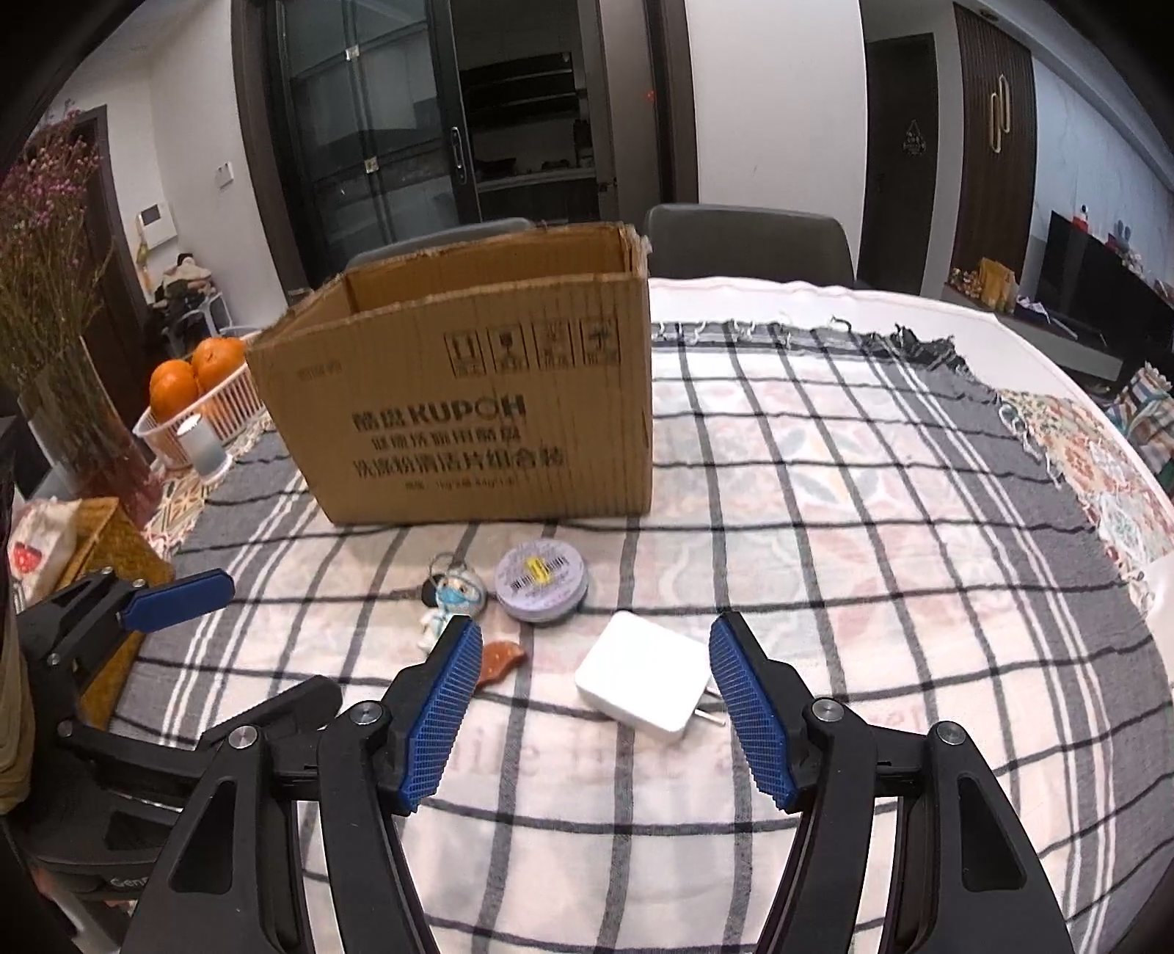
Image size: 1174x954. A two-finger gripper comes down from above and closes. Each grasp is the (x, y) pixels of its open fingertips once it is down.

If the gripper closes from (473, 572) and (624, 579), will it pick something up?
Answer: Yes

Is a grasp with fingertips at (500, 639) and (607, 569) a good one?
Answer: No

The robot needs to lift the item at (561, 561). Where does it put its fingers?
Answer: [[489, 608], [601, 575]]

